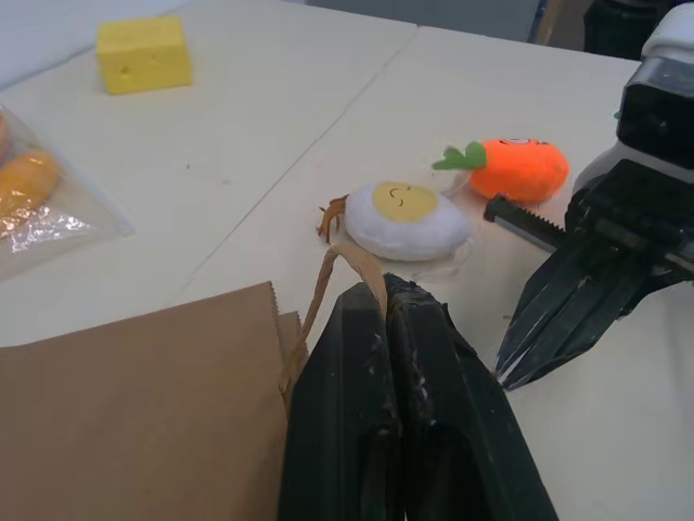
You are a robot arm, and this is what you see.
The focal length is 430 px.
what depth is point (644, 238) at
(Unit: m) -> Roughly 0.151 metres.
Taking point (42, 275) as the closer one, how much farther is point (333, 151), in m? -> The gap is 0.124 metres.
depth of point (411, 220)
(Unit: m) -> I'd say 0.317 metres.
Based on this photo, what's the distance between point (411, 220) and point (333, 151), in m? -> Close to 0.173 metres.
